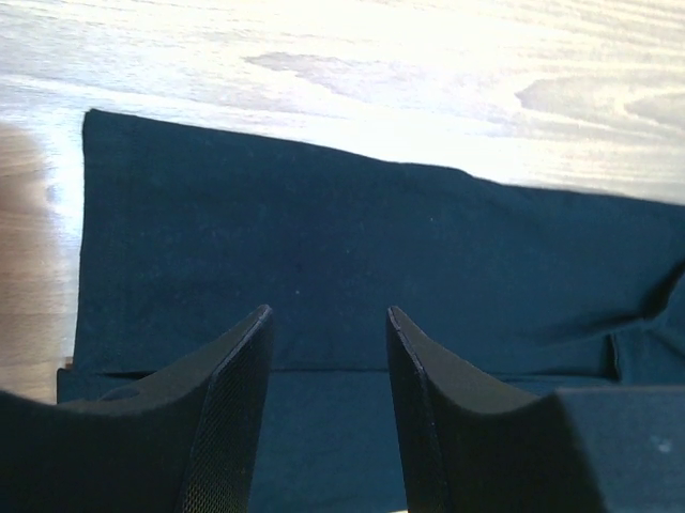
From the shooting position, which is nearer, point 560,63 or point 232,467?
point 232,467

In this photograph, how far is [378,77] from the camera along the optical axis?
0.865 feet

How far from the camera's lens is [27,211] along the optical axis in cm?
21.2

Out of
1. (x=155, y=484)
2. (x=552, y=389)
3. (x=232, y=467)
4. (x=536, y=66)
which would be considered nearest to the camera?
(x=155, y=484)

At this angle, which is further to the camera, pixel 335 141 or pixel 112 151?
pixel 335 141

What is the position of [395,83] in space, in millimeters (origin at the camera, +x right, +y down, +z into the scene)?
(32, -114, 268)

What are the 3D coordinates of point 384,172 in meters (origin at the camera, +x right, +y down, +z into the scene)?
(0.026, -0.058, 0.271)

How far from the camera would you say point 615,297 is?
0.35 m

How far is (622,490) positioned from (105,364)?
256mm

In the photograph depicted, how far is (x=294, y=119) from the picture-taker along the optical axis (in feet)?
0.82

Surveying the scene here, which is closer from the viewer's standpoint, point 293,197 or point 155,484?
point 155,484

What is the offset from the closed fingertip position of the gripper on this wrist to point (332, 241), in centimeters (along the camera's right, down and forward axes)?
(-0.2, -3.2, 11.6)

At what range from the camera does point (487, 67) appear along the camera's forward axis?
288 millimetres

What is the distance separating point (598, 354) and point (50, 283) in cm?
40.1

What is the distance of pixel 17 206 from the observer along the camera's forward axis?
210mm

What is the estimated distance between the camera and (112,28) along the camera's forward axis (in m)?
0.21

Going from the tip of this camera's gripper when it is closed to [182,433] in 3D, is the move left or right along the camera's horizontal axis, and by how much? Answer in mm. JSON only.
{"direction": "left", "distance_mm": 21}

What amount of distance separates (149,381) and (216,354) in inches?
0.71

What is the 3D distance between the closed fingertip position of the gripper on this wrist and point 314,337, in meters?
0.12

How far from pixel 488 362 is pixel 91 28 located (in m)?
0.33

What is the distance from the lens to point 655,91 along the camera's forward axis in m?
0.34

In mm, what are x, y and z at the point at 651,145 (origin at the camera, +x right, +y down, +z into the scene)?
(258, -98, 349)

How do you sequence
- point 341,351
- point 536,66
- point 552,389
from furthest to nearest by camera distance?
1. point 552,389
2. point 536,66
3. point 341,351

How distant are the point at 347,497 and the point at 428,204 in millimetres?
212

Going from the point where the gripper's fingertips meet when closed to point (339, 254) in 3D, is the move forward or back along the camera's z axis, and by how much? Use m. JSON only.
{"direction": "forward", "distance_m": 0.118}

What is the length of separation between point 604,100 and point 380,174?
202mm

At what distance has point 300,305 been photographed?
26.4 cm
